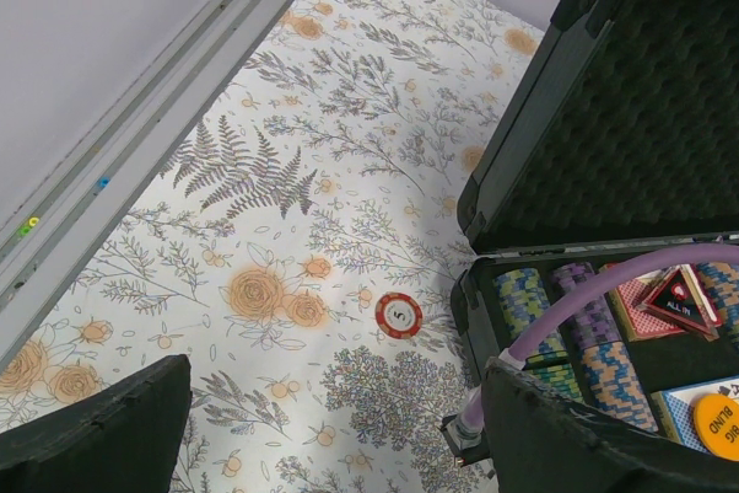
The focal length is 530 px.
measured fingertip distance to the red deck at pixel [637, 320]: 358 millimetres
TCP to the triangular marker at pixel [677, 295] along tool axis: 196 millimetres
jaw tips to the blue deck at pixel [691, 402] forward along the tool axis: 112 millimetres
the blue deck at pixel [691, 402] left-right offset from the jaws: right: 266 millimetres
